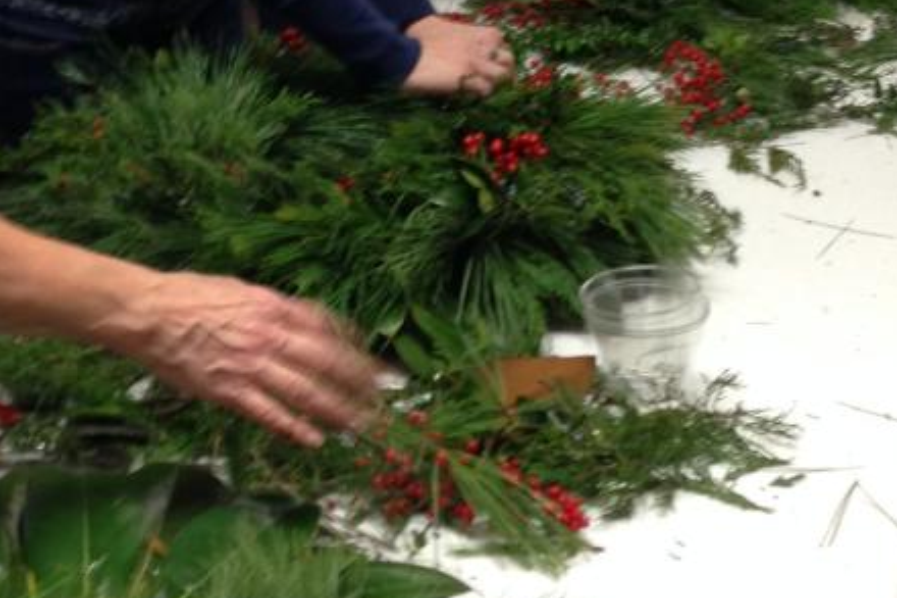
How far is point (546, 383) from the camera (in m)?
1.489
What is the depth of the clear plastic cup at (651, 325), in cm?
151.9
